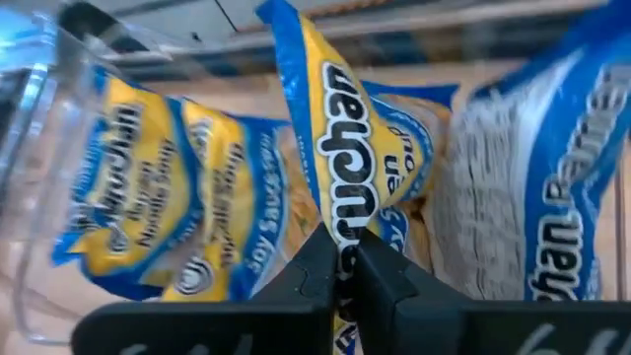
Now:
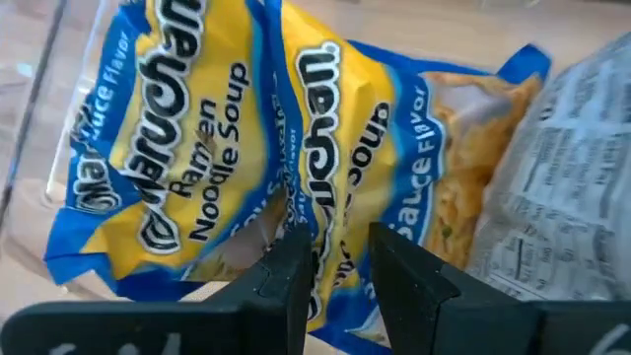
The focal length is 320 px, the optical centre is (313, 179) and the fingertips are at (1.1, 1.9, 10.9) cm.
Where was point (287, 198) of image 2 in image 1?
[208, 220]
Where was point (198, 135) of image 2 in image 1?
[140, 182]
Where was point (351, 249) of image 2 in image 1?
[232, 236]
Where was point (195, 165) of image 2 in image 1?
[139, 199]
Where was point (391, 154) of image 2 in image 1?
[246, 172]
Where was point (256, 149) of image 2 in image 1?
[183, 189]
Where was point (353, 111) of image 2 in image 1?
[215, 150]
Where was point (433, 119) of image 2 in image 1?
[276, 151]
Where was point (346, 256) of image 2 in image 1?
[227, 239]
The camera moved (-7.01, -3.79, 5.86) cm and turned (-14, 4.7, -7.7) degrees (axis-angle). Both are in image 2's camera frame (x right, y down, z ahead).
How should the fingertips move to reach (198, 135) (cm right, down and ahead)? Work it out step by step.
In image 1: (140, 182)
Lens distortion: small
With the camera's turn undone = (140, 182) rotated by (14, -4.7, 7.7) degrees = (104, 73)
Disparity in x = 104 - 198 = -94 px
Pixels from centre = 104 - 313 = -209 px
Depth = (focal length * move right - pixels from centre * move ahead) / disparity = (320 * (-7.01) - (-209) * 5.86) / (-94) = (-2243.2 - (-1224.74)) / (-94) = -1018.46 / (-94) = 10.8 cm
Right of the camera = (x - centre x) * depth / focal length = (198 - 313) * 10.8 / 320 = -3.9 cm
Down from the camera = (y - centre y) * depth / focal length = (135 - 179) * 10.8 / 320 = -1.5 cm
Offset = (right, down, depth) - fingertips = (-3.9, -1.5, 10.8) - (1.1, 1.9, 10.9) = (-5.0, -3.4, -0.1) cm
Between the fingers? no
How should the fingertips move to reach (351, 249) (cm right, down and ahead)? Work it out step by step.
In image 1: (232, 236)
Lens distortion: small
With the camera's turn undone = (232, 236) rotated by (14, -4.7, 7.7) degrees = (202, 144)
Disparity in x = 202 - 351 = -149 px
Pixels from centre = 202 - 313 = -111 px
Depth = (focal length * move right - pixels from centre * move ahead) / disparity = (320 * (-7.01) - (-111) * 5.86) / (-149) = (-2243.2 - (-650.46)) / (-149) = -1592.74 / (-149) = 10.7 cm
Right of the camera = (x - centre x) * depth / focal length = (351 - 313) * 10.7 / 320 = 1.3 cm
Down from the camera = (y - centre y) * depth / focal length = (249 - 179) * 10.7 / 320 = 2.3 cm
Offset = (right, down, depth) - fingertips = (1.3, 2.3, 10.7) - (1.1, 1.9, 10.9) = (0.2, 0.4, -0.2) cm
Between the fingers? yes
